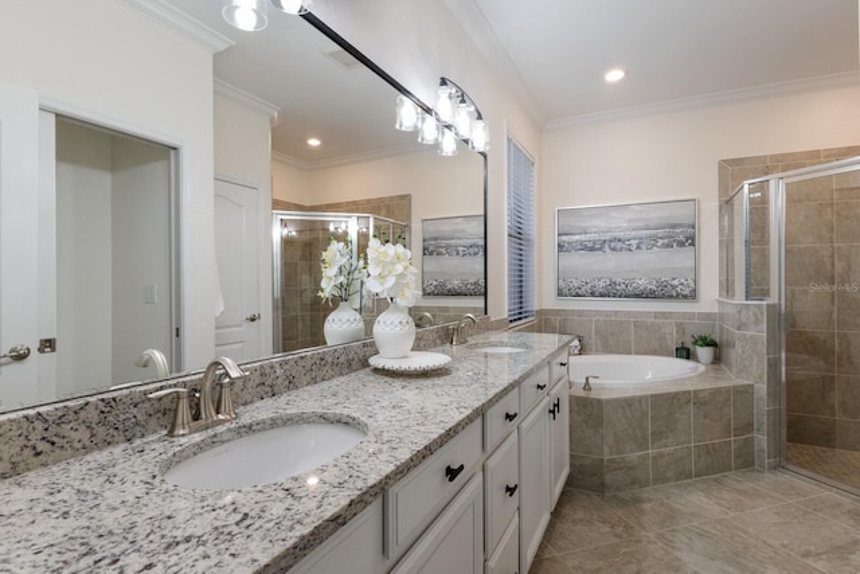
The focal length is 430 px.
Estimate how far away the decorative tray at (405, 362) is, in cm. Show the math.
Edge pixels: (368, 362), (451, 362)
Physical span ~ 27.2 cm
Span in pixels = 451 - 368 = 83 px
Depth = focal length * physical span / span in pixels = 430 * 27.2 / 83 = 140.9 cm
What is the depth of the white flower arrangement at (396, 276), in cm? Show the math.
Edge pixels: (398, 243), (398, 305)
Physical span ~ 21.4 cm
Span in pixels = 305 - 243 = 62 px
Depth = focal length * physical span / span in pixels = 430 * 21.4 / 62 = 148.4 cm
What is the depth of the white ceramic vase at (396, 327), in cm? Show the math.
Edge pixels: (394, 302), (394, 358)
Physical span ~ 18.7 cm
Span in pixels = 358 - 302 = 56 px
Depth = focal length * physical span / span in pixels = 430 * 18.7 / 56 = 143.6 cm
